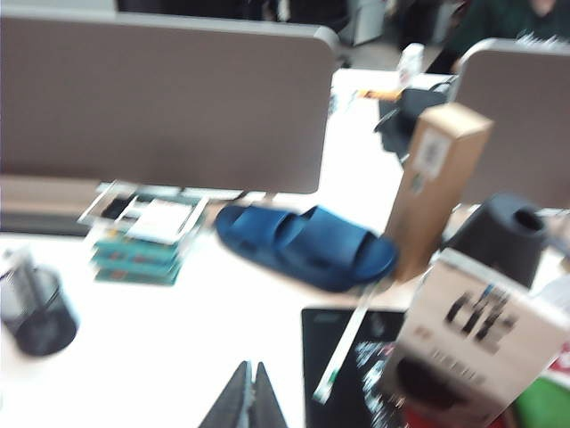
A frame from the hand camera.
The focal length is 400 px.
1. Could you work out how far sideways the hand needs to shift to line up with the printed carton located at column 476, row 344? A rough figure will do. Say it as you would aloud.
eighteen centimetres to the right
2. Moving forward 10 centimetres along where it's aimed, does the hand stay short of the printed carton? True or false?
true
